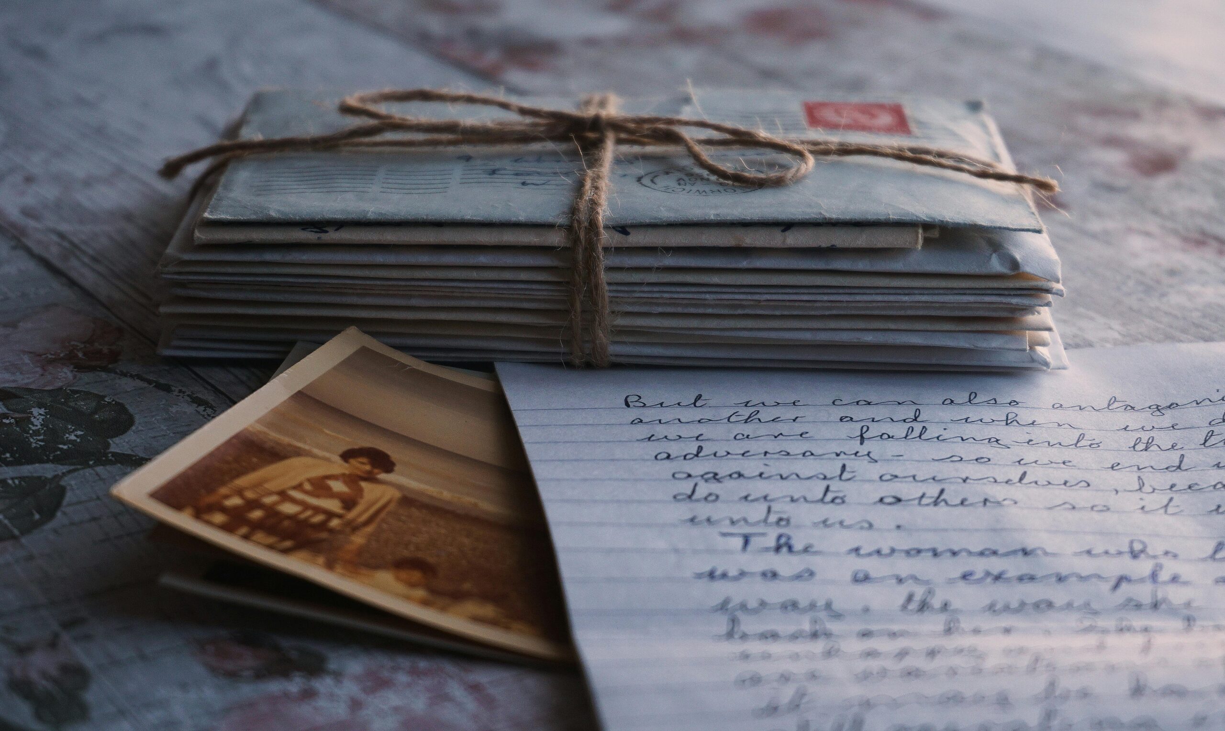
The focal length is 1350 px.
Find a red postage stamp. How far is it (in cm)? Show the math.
Pixel: (858, 116)
Edge pixels: (804, 113), (909, 123)
Span in pixels = sqrt((909 - 804)^2 + (123 - 113)^2) = 105 px
Real span: about 2.5 cm
Depth = focal length * real span / span in pixels = 1350 * 2.5 / 105 = 32.1 cm
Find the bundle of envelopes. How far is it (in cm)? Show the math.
Pixel: (663, 244)
Edge pixels: (173, 244), (1055, 256)
Span in pixels = sqrt((1055 - 173)^2 + (256 - 244)^2) = 882 px
Real span: about 17.7 cm
Depth = focal length * real span / span in pixels = 1350 * 17.7 / 882 = 27.1 cm
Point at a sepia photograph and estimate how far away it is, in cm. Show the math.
Pixel: (377, 493)
Edge pixels: (201, 431), (550, 556)
Span in pixels = sqrt((550 - 201)^2 + (556 - 431)^2) = 371 px
Real span: about 6.5 cm
Depth = focal length * real span / span in pixels = 1350 * 6.5 / 371 = 23.7 cm
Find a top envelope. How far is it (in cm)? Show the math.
Pixel: (631, 176)
Edge pixels: (227, 171), (1011, 164)
Span in pixels = sqrt((1011 - 227)^2 + (171 - 164)^2) = 784 px
Real span: about 16.3 cm
Depth = focal length * real span / span in pixels = 1350 * 16.3 / 784 = 28.1 cm
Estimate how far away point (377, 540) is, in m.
0.23
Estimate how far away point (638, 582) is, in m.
0.23
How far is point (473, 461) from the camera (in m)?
0.25
